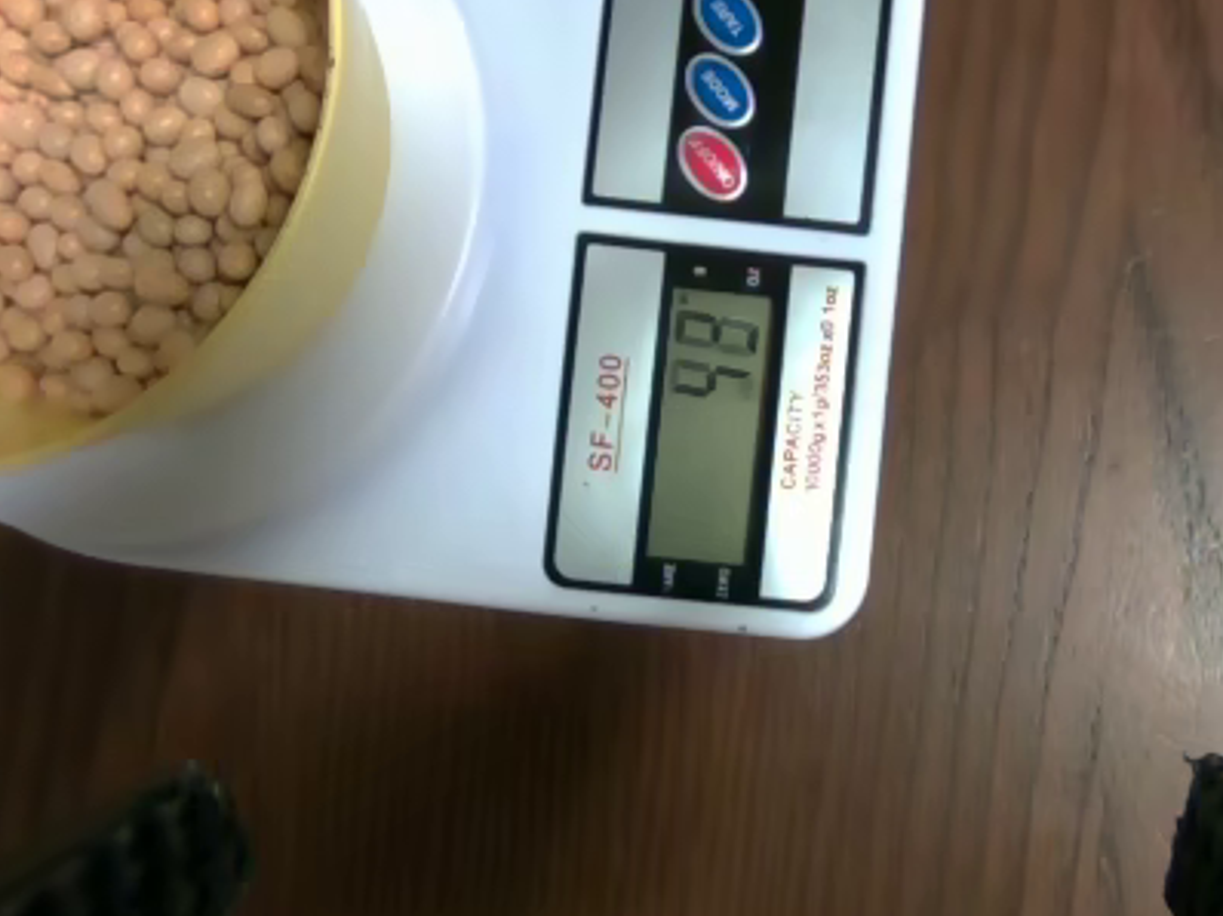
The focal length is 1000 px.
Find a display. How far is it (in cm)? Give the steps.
Position in the image: (720, 321)
Opposite edges: (696, 559), (723, 293)
Apparent span = √((723 - 696)² + (559 - 293)²) = 267 px
Physical span ≈ 5.2 cm
Depth = focal length · physical span / apparent span = 1000 · 5.2 / 267 = 19.5 cm
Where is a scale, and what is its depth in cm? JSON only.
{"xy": [563, 434], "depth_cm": 19.5}
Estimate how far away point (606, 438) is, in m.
0.195
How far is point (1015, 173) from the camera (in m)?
0.208
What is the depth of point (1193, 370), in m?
0.202
